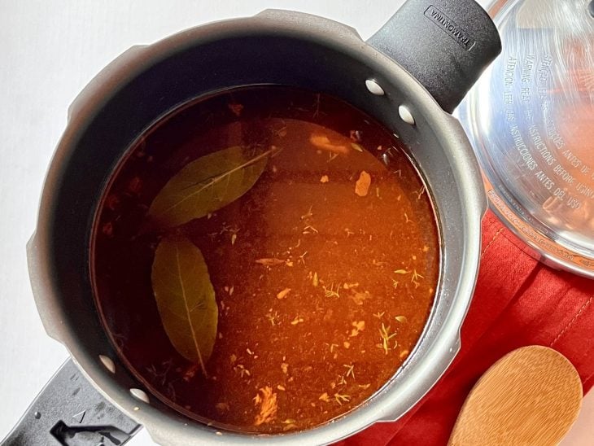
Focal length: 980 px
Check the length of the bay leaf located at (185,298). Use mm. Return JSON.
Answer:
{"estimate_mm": 74}
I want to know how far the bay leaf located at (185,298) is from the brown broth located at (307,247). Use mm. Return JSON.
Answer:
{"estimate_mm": 70}
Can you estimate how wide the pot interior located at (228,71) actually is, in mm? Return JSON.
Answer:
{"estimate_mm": 204}
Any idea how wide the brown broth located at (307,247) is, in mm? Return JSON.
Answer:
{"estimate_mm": 184}
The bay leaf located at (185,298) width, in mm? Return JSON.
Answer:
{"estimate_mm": 31}
